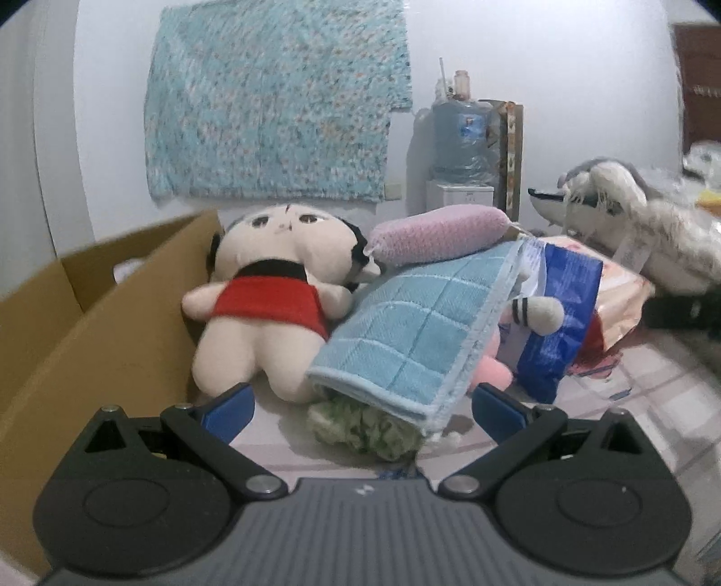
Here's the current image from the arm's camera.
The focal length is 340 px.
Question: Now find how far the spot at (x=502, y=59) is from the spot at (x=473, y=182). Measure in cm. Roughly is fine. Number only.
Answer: 83

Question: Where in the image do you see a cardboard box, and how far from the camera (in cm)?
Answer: (x=90, y=325), 16 cm

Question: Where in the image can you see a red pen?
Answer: red pen not visible

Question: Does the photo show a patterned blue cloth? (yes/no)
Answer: yes

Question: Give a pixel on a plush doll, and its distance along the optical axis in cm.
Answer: (x=266, y=302), 27 cm

